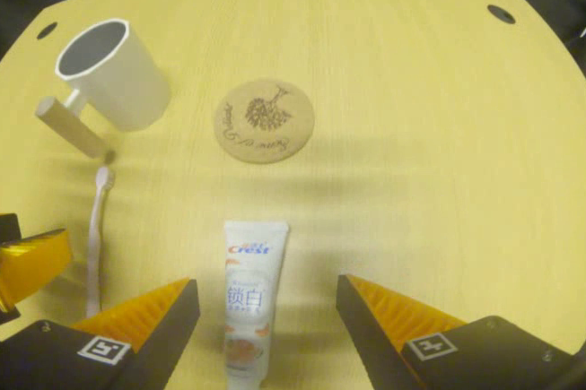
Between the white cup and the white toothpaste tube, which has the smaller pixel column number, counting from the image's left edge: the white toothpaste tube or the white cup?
the white cup
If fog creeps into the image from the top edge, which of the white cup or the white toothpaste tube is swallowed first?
the white cup
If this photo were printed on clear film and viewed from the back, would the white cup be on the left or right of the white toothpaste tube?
right
